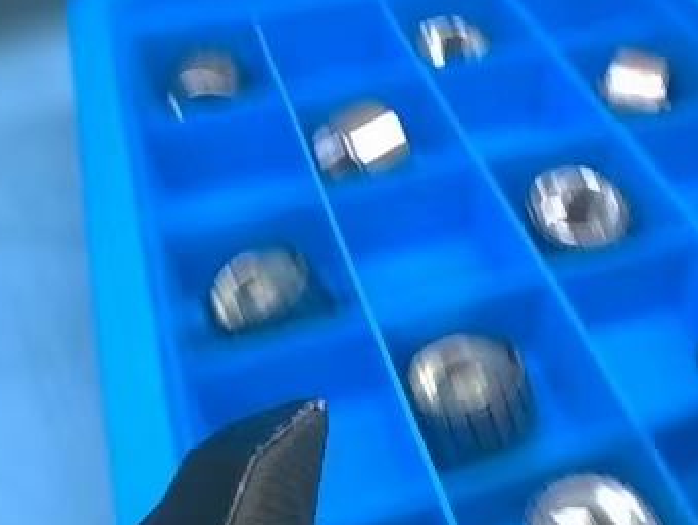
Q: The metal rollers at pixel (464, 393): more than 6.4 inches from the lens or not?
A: Yep.
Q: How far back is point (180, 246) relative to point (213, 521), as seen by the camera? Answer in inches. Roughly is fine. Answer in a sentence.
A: The depth of point (180, 246) exceeds that of point (213, 521) by 7 inches.
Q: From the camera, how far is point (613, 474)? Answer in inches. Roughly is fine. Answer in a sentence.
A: In this image, the depth of point (613, 474) is roughly 7 inches.
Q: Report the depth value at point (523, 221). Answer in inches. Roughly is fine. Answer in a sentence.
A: From the lens, point (523, 221) is about 10 inches away.
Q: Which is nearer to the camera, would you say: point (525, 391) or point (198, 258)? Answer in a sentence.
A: Of point (525, 391) and point (198, 258), nearest the camera position is point (525, 391).
